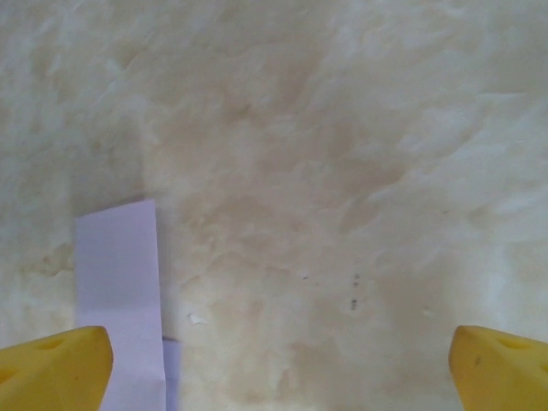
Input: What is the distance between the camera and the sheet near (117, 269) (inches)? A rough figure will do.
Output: 12 in
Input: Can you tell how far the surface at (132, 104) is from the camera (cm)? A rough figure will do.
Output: 32 cm
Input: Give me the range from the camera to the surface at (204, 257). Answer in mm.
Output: 260 mm
